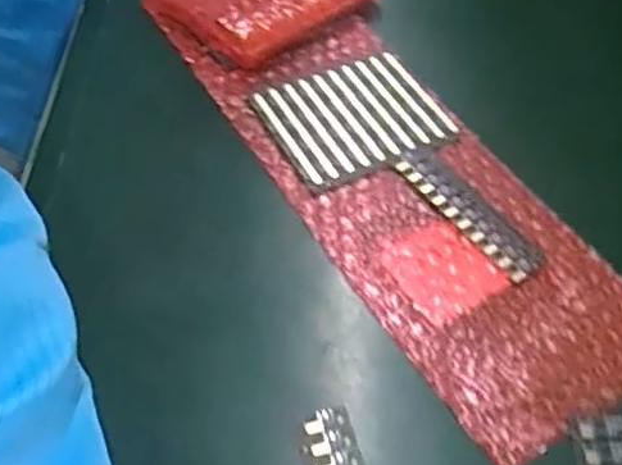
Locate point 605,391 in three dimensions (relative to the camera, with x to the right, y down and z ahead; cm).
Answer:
(13.3, 7.1, 32.7)

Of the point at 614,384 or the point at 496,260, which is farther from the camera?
the point at 496,260

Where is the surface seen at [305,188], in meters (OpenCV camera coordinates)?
(-0.003, -0.023, 0.397)

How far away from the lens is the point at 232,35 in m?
0.449

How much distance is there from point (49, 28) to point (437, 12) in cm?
35.6

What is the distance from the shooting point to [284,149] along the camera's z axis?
416mm

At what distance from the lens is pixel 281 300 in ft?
1.145

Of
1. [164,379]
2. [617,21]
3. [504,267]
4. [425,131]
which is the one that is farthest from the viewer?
[617,21]

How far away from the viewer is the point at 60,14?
683 millimetres

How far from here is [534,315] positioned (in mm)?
350

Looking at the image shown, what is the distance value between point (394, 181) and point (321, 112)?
6.8 centimetres

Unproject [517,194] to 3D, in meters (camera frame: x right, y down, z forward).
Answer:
(0.112, -0.021, 0.398)

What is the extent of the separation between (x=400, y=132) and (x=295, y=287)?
12.6 centimetres

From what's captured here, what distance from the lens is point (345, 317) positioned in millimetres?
349

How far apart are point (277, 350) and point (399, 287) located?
69 mm

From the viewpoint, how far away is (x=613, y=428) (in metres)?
0.316

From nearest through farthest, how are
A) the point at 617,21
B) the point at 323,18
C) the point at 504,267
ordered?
the point at 504,267, the point at 323,18, the point at 617,21

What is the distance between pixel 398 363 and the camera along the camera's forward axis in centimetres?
34.0

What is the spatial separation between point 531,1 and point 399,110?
0.175 m

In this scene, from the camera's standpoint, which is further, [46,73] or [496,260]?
[46,73]

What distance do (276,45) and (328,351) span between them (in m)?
0.201

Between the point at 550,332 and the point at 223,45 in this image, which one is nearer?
the point at 550,332

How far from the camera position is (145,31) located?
48.7cm
